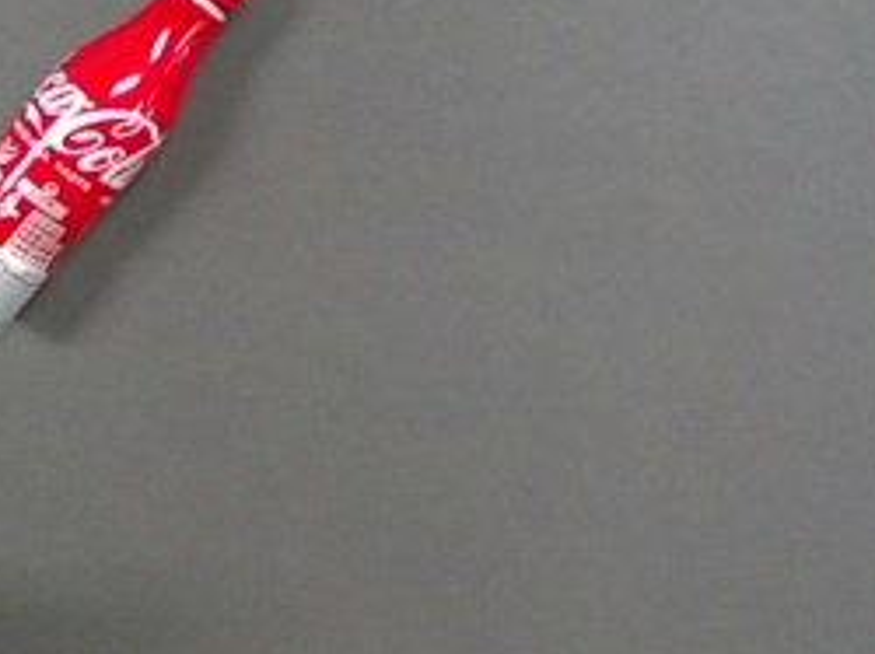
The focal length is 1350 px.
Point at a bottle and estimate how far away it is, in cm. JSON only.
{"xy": [89, 127], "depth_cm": 54.0}
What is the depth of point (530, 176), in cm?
60.0
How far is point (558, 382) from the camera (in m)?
0.61
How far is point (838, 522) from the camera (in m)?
0.62
